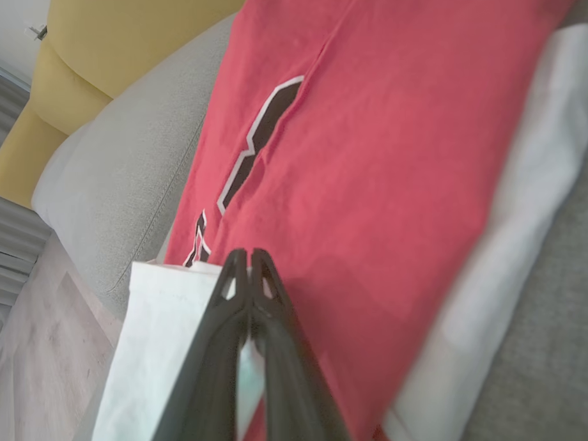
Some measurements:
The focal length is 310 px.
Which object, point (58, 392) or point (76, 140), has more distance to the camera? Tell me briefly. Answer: Point (76, 140) sits farther back.
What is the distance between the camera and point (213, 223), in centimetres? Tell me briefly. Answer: Its depth is about 15 centimetres.
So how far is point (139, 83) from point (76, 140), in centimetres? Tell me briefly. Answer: I get 83 centimetres.
